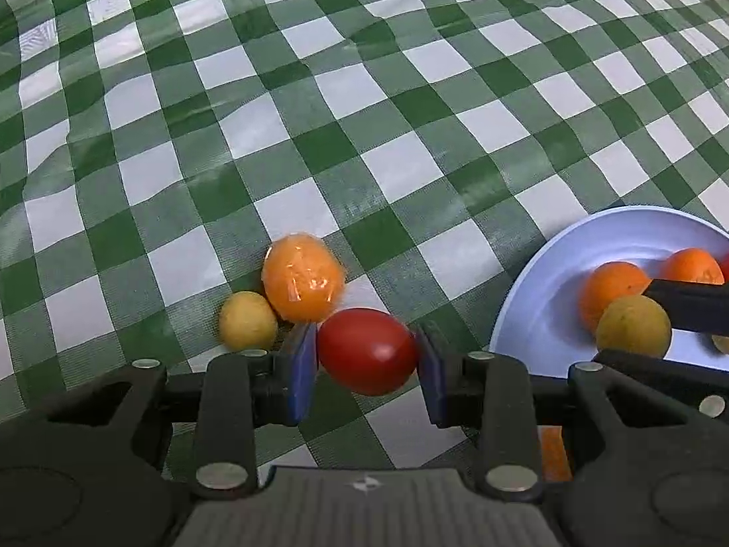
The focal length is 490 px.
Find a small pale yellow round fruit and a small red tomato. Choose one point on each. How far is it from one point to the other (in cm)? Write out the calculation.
Small pale yellow round fruit: at (248, 322), depth: about 20.2 cm
Small red tomato: at (366, 349), depth: about 14.0 cm
Difference in the image plane: about 5.1 cm
Depth difference = 20.2 - 14.0 = 6.2 cm
Straight-line distance = sqrt(difference in the image plane^2 + depth difference^2) = sqrt(5.1^2 + 6.2^2) = 8.0 cm
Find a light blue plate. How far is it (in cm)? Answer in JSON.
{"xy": [539, 328], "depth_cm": 21.2}
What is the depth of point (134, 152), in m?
0.253
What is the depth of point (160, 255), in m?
0.227
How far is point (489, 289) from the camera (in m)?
0.230
